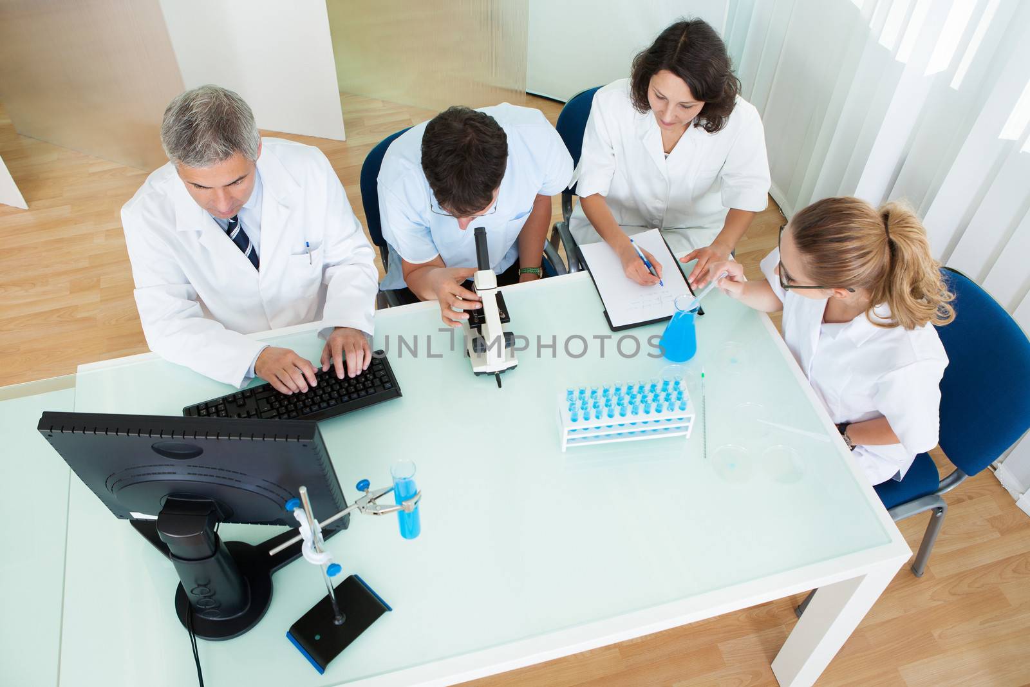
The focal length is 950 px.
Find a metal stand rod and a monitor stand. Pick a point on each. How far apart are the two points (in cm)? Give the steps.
Metal stand rod: pixel (365, 508), depth ≈ 143.3 cm
Monitor stand: pixel (216, 566), depth ≈ 143.8 cm
Difference in the image plane ≈ 24.1 cm
Depth difference = 143.8 - 143.3 = 0.5 cm
Straight-line distance = √(difference in the image plane² + depth difference²) = √(24.1² + 0.5²) = 24.1 cm
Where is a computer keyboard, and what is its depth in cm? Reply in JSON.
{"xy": [310, 400], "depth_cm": 177.1}
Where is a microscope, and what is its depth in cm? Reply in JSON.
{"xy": [488, 319], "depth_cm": 175.5}
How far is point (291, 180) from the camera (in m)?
1.969
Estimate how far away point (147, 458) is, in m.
1.364
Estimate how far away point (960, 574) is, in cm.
234.2
